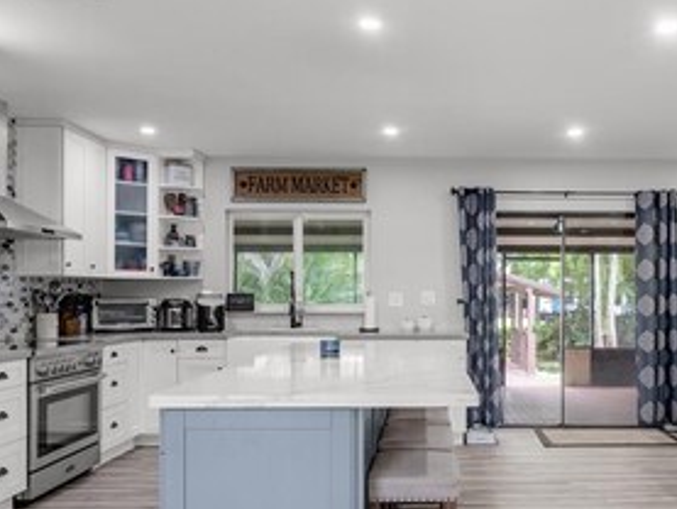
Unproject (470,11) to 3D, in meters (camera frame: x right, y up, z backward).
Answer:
(0.60, 1.08, -3.21)

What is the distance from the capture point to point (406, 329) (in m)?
6.47

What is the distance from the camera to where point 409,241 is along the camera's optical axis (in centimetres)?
670

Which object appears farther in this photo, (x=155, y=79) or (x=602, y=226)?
(x=602, y=226)

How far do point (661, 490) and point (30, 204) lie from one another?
4804 millimetres

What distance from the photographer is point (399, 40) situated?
363 centimetres

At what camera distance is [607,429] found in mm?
6206

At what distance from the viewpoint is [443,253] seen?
6651 mm

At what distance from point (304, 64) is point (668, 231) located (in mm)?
3960

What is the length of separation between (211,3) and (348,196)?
3526 millimetres

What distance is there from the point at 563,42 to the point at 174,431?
259cm

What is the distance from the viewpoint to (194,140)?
6.28 metres

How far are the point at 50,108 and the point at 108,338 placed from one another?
1710 millimetres

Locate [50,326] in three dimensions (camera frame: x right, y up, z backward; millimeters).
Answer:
(-1992, -526, -5458)

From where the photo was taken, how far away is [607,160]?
21.3 ft

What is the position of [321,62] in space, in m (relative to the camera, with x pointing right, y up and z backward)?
(-0.06, 1.03, -4.04)

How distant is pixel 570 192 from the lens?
653 cm

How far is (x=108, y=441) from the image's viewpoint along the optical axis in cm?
556

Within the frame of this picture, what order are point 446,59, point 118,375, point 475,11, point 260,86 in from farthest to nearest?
point 118,375
point 260,86
point 446,59
point 475,11

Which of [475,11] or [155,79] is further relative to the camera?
[155,79]

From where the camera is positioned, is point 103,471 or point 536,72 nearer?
point 536,72

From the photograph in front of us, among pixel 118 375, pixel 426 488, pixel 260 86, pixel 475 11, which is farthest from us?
pixel 118 375

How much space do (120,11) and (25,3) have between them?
38cm
